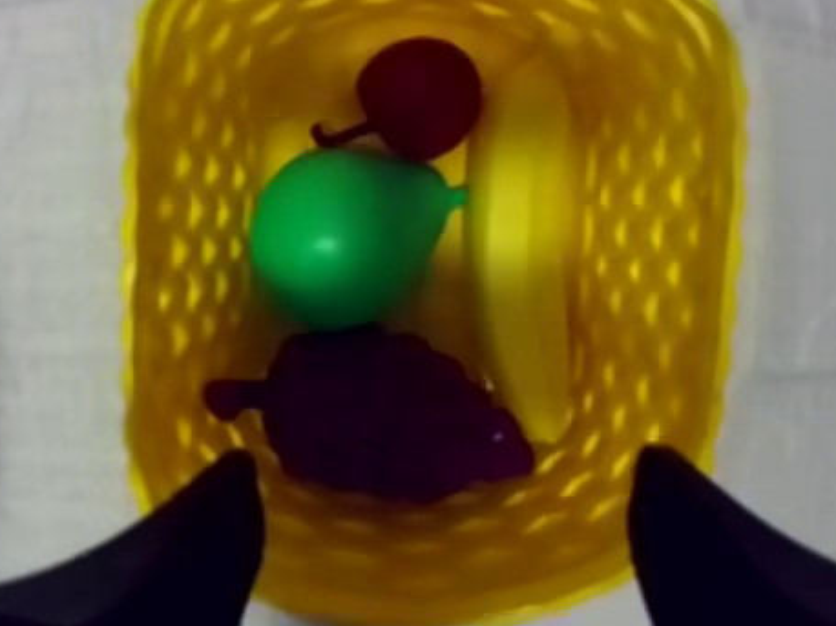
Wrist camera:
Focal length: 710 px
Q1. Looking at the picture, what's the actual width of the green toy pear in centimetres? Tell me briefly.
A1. I'd say 6.2 centimeters.

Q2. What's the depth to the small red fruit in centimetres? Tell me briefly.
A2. Maybe 23.7 centimeters.

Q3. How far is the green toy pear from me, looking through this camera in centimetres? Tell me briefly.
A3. Its depth is about 22.4 centimeters.

